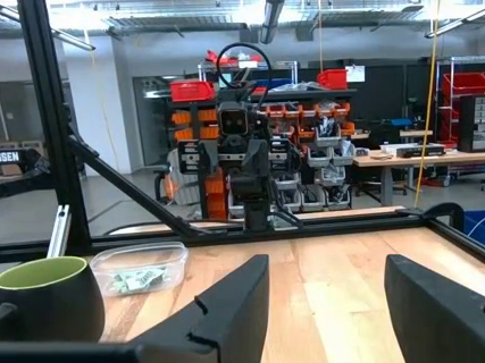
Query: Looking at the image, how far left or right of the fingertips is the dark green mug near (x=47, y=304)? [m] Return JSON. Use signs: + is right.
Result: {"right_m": -0.252}
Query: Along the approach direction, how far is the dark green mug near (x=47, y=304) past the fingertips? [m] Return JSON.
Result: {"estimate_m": 0.207}
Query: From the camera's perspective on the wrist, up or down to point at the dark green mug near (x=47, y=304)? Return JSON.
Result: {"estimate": "down"}
